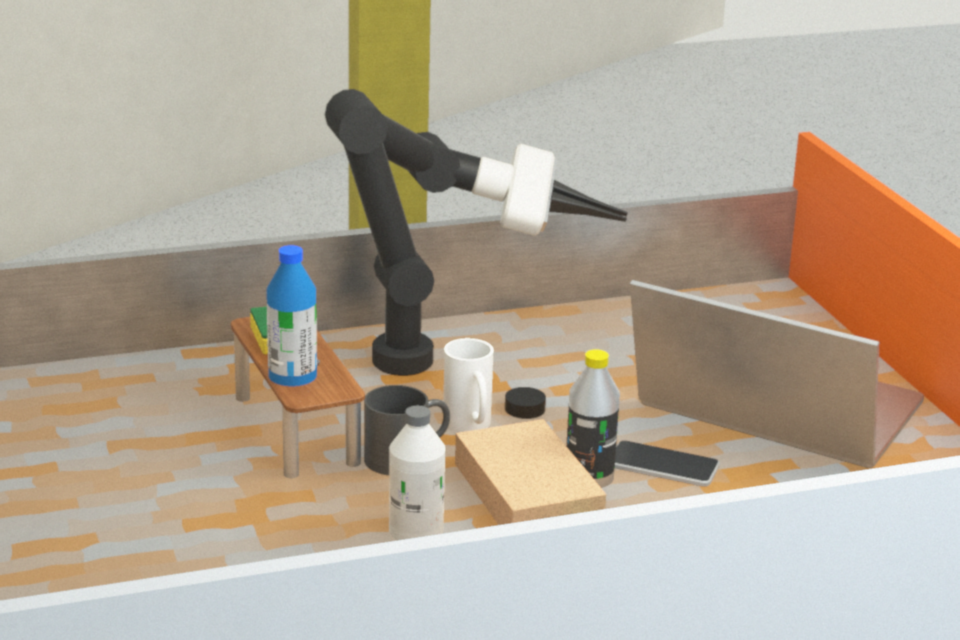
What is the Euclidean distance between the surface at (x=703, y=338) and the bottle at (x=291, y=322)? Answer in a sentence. The estimated distance from the bottle at (x=291, y=322) to the surface at (x=703, y=338) is 0.56 meters.
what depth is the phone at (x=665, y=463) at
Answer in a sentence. In camera coordinates, the phone at (x=665, y=463) has a depth of 2.44 meters.
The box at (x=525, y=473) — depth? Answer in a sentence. The estimated depth of the box at (x=525, y=473) from the camera is 2.33 meters.
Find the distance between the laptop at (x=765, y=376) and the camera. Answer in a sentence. From the look of it, the laptop at (x=765, y=376) is 2.45 meters from the camera.
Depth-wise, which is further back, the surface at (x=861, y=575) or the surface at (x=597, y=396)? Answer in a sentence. In this photo, of the surface at (x=861, y=575) and the surface at (x=597, y=396), the more distant one is the surface at (x=597, y=396).
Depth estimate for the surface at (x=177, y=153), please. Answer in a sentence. The image puts the surface at (x=177, y=153) at a depth of 5.53 meters.
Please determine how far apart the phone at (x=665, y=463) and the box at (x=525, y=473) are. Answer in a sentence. The distance separating the phone at (x=665, y=463) and the box at (x=525, y=473) is roughly 0.22 meters.
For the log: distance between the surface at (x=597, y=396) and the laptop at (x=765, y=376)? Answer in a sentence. Measured in 3D, the distance from the surface at (x=597, y=396) to the laptop at (x=765, y=376) is 0.26 meters.
